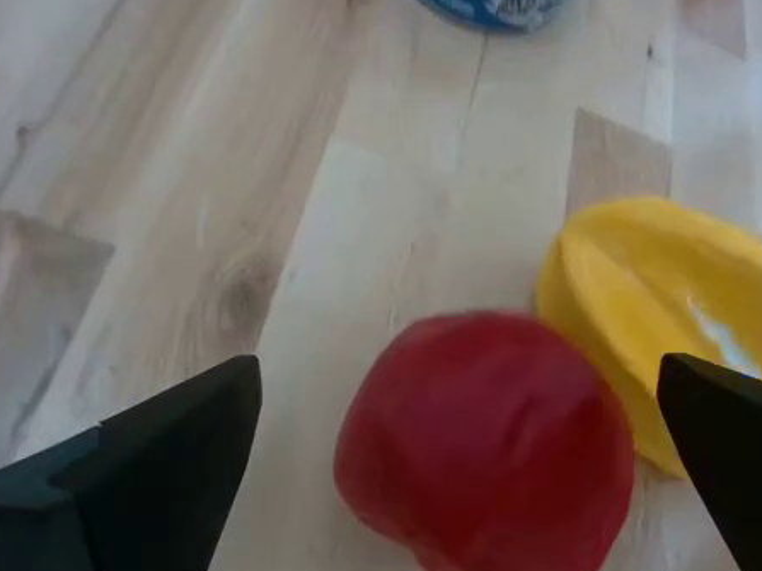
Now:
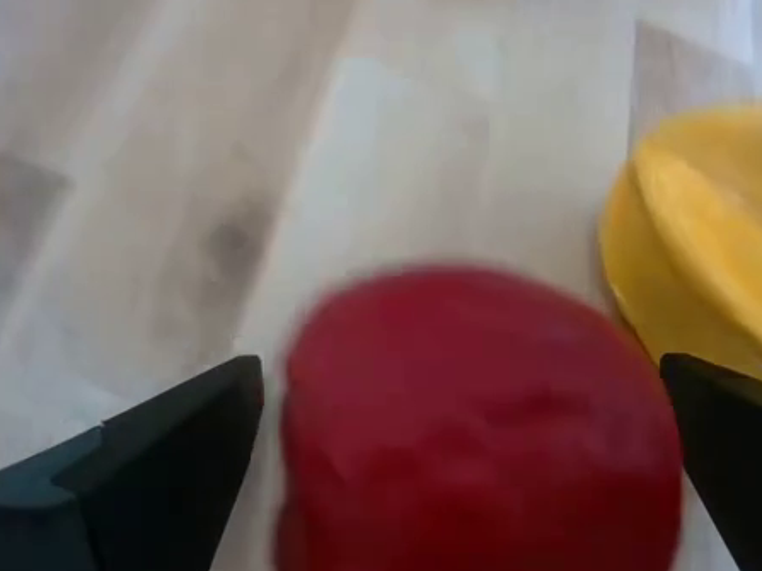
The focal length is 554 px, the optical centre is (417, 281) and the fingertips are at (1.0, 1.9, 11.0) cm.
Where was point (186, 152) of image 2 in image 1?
[205, 223]
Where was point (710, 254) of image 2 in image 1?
[610, 320]
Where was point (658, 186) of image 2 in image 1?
[576, 262]
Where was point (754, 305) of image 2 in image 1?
[642, 359]
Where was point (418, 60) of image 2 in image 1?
[394, 143]
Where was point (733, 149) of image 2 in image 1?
[629, 238]
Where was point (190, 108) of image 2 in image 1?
[209, 186]
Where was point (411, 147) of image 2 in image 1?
[386, 218]
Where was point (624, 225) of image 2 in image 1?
[553, 289]
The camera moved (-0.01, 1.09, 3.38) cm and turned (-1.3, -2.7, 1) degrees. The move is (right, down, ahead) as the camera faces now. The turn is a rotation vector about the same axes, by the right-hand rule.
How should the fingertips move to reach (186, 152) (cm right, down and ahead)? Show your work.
Match in image 1: (205, 223)
Lens distortion: small
Corrected for the turn = (205, 223) rotated by (1.3, 2.7, -1) degrees = (233, 215)
Parallax in y = 215 - 152 = 63 px
Pixels from centre = 215 - 281 = -66 px
Depth = (focal length · move down - pixels from centre · move ahead) / parallax = (554 · 1.09 - (-66) · 3.38) / 63 = (603.86 - (-223.08)) / 63 = 826.94 / 63 = 13.1 cm
Right of the camera = (x - centre x) · depth / focal length = (186 - 417) · 13.1 / 554 = -5.5 cm
Down from the camera = (y - centre y) · depth / focal length = (152 - 281) · 13.1 / 554 = -3.1 cm
From the fingertips = (right, down, depth) - fingertips = (-5.5, -3.1, 13.1) - (1.0, 1.9, 11.0) = (-6.5, -5.0, 2.1) cm
Between the fingers? no
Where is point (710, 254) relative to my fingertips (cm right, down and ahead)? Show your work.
Match in image 1: (610, 320)
Lens distortion: small
Corrected for the turn = (610, 320) rotated by (1.3, 2.7, -1) degrees = (640, 304)
Parallax in x = 640 - 710 = -70 px
Pixels from centre = 640 - 417 = 223 px
Depth = (focal length · move right - pixels from centre · move ahead) / parallax = (554 · (-0.01) - 223 · 3.38) / (-70) = (-5.54 - 753.74) / (-70) = -759.28 / (-70) = 10.8 cm
Right of the camera = (x - centre x) · depth / focal length = (710 - 417) · 10.8 / 554 = 5.7 cm
Down from the camera = (y - centre y) · depth / focal length = (254 - 281) · 10.8 / 554 = -0.5 cm
From the fingertips = (right, down, depth) - fingertips = (5.7, -0.5, 10.8) - (1.0, 1.9, 11.0) = (4.7, -2.4, -0.2) cm
Between the fingers? no
